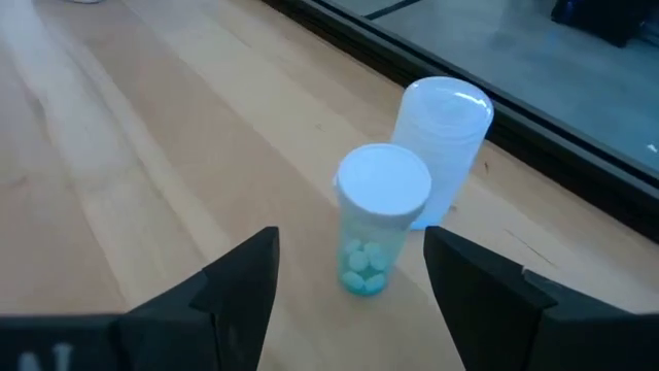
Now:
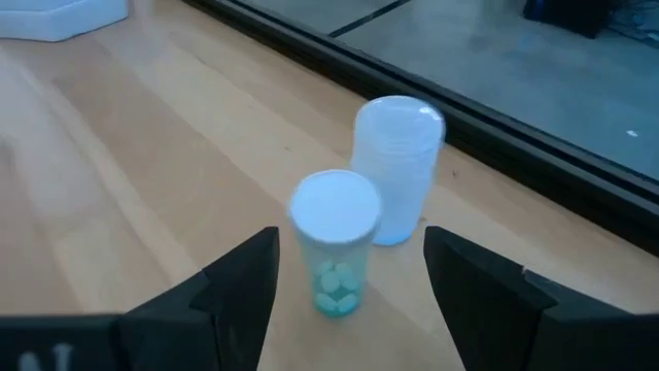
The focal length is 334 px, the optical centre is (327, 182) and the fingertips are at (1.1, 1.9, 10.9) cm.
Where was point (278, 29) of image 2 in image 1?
[317, 8]
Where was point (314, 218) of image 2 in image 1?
[362, 189]
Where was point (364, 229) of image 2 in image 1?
[412, 206]
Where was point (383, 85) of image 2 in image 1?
[419, 70]
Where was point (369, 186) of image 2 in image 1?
[419, 162]
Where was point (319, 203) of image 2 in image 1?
[367, 175]
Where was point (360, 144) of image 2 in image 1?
[405, 124]
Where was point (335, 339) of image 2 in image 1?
[357, 317]
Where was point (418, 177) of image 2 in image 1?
[461, 162]
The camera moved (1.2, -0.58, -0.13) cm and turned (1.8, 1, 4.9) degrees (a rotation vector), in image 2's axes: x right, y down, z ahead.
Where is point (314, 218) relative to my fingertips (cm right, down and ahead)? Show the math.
In image 1: (362, 189)
Lens distortion: small
With the camera's turn undone = (362, 189) rotated by (-1.8, -1, -4.9) degrees = (357, 197)
Parallax in x = 357 - 314 = 43 px
Pixels from centre = 357 - 327 = 30 px
Depth = (focal length * move right - pixels from centre * move ahead) / parallax = (334 * 1.2 - 30 * (-0.13)) / 43 = (400.8 - (-3.9)) / 43 = 404.7 / 43 = 9.4 cm
Right of the camera = (x - centre x) * depth / focal length = (314 - 327) * 9.4 / 334 = -0.4 cm
Down from the camera = (y - centre y) * depth / focal length = (218 - 182) * 9.4 / 334 = 1.0 cm
Offset = (right, down, depth) - fingertips = (-0.4, 1.0, 9.4) - (1.1, 1.9, 10.9) = (-1.5, -0.9, -1.5) cm
If I closed now, would that point be between the fingertips? maybe
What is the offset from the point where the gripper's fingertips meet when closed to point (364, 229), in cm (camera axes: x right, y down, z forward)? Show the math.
In image 1: (412, 206)
Lens distortion: small
With the camera's turn undone = (412, 206) rotated by (-1.8, -1, -4.9) degrees = (408, 209)
Parallax in x = 408 - 364 = 44 px
Pixels from centre = 408 - 327 = 81 px
Depth = (focal length * move right - pixels from centre * move ahead) / parallax = (334 * 1.2 - 81 * (-0.13)) / 44 = (400.8 - (-10.53)) / 44 = 411.33 / 44 = 9.3 cm
Right of the camera = (x - centre x) * depth / focal length = (364 - 327) * 9.3 / 334 = 1.0 cm
Down from the camera = (y - centre y) * depth / focal length = (229 - 182) * 9.3 / 334 = 1.3 cm
Offset = (right, down, depth) - fingertips = (1.0, 1.3, 9.3) - (1.1, 1.9, 10.9) = (-0.1, -0.6, -1.6) cm
If I closed now, would that point be between the fingertips? maybe
